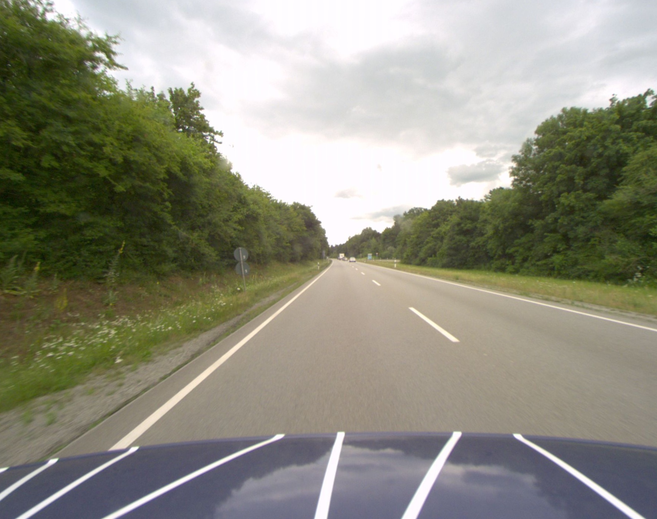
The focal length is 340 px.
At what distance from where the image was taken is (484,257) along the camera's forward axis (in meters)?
39.1

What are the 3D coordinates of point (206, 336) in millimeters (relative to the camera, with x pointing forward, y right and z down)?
(7894, -2741, 1738)

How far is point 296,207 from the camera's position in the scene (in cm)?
5873

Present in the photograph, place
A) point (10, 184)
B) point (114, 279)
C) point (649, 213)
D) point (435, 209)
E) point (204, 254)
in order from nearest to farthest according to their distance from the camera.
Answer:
1. point (10, 184)
2. point (114, 279)
3. point (204, 254)
4. point (649, 213)
5. point (435, 209)

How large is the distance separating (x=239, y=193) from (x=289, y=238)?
20553mm

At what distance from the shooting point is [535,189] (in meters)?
30.8

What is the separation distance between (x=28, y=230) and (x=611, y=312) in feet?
52.8

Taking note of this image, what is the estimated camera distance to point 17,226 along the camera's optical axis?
9.31 metres

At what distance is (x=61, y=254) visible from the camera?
10.3 metres

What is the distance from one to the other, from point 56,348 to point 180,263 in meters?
9.61

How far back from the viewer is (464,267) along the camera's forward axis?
42958 mm

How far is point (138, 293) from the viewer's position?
41.8ft

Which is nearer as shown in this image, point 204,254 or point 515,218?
point 204,254

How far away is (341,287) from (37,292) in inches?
478

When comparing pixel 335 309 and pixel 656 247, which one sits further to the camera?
pixel 656 247

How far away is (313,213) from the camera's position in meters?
56.9

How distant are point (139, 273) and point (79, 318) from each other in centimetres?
468

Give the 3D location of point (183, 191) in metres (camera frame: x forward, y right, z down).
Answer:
(15.00, -6.16, -2.89)

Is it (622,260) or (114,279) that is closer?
(114,279)

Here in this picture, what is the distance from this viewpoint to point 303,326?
834cm

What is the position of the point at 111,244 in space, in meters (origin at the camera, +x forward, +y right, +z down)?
(11.66, -7.13, -0.48)

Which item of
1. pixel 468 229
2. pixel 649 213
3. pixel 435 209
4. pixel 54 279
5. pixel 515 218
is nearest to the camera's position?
pixel 54 279

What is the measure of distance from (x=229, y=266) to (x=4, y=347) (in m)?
16.7
